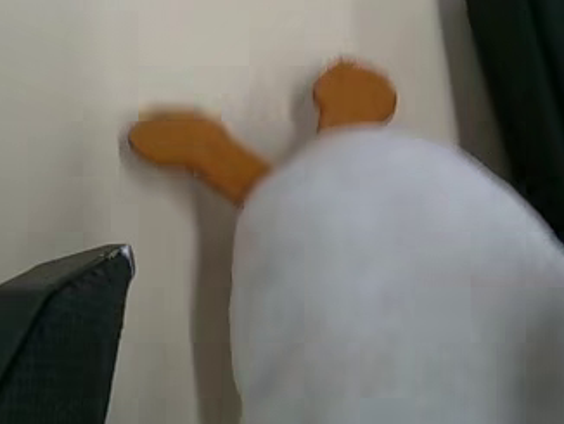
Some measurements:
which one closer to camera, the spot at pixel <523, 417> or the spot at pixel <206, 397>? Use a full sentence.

Between the spot at pixel <523, 417> and the spot at pixel <206, 397>, the one closer to the camera is the spot at pixel <523, 417>.

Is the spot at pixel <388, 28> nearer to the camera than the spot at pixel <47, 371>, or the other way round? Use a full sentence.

Of the spot at pixel <47, 371> and the spot at pixel <388, 28>, nearest the camera position is the spot at pixel <47, 371>.

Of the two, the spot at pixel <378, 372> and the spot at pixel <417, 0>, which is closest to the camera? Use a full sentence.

The nearer to the camera, of the spot at pixel <378, 372> and the spot at pixel <417, 0>, is the spot at pixel <378, 372>.

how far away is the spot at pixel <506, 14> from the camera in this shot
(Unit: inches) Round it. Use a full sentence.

Along the camera's viewing axis, the spot at pixel <506, 14> is 7 in out.

